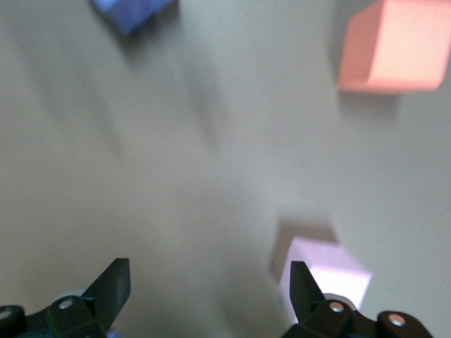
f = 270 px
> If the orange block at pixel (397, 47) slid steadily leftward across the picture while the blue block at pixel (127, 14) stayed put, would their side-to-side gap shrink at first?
yes
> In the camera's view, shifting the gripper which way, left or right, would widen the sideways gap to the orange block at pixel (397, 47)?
left
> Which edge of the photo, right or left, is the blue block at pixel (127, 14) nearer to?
left
